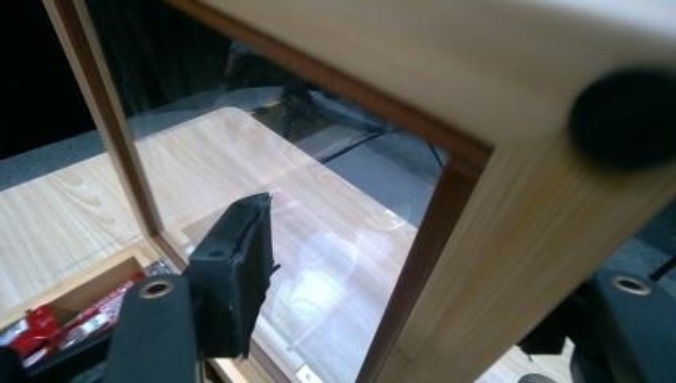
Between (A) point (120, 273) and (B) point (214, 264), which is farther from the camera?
(A) point (120, 273)

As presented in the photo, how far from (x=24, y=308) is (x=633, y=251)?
1.712 metres

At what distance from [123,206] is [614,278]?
442 millimetres

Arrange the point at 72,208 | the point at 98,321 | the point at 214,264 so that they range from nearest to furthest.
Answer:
1. the point at 214,264
2. the point at 98,321
3. the point at 72,208

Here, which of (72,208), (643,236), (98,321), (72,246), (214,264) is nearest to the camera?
(214,264)

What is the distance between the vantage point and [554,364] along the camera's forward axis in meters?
0.314

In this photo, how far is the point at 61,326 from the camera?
0.798 feet

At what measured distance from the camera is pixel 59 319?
0.243 metres

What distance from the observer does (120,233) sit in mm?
366

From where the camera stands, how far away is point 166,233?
28.6cm

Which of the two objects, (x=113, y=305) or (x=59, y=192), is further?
(x=59, y=192)

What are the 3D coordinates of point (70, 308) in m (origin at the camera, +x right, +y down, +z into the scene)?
(-0.191, 0.084, 0.247)

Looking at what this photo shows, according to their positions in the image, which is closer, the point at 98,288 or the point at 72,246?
the point at 98,288

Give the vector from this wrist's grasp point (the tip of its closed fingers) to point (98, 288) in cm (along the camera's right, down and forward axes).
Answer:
(-18.8, 6.6, 14.5)

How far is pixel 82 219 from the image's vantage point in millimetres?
374

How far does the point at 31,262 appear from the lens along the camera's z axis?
1.088 ft

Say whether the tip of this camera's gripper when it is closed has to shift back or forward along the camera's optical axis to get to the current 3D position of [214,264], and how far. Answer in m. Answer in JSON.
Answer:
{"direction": "back", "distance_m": 0.044}

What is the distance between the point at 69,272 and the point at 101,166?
6.17 inches

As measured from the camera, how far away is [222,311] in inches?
2.78

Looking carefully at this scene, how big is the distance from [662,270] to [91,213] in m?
1.624

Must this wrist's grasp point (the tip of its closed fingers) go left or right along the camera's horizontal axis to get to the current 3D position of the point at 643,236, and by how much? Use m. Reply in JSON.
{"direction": "right", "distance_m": 1.203}

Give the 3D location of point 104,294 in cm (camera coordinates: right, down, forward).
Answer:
(-17.7, 7.9, 26.2)

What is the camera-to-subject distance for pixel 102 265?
260mm

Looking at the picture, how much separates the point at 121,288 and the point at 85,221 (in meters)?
0.157

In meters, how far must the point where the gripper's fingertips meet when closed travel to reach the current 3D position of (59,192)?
0.437

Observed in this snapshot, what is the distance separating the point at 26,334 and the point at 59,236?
0.172 metres

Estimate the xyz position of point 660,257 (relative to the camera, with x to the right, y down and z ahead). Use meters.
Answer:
(1.208, 0.248, 1.287)
